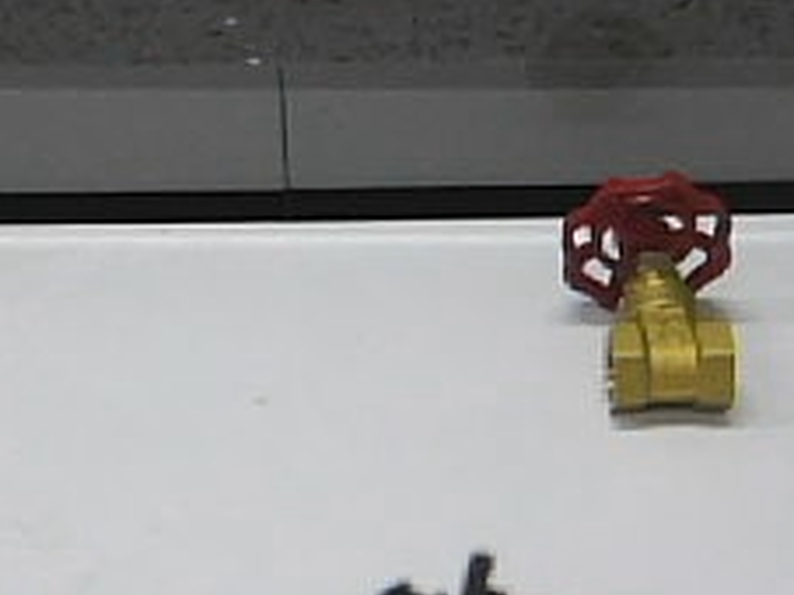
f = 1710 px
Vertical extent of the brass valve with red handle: 3.9 cm
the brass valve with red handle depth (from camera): 50.5 cm
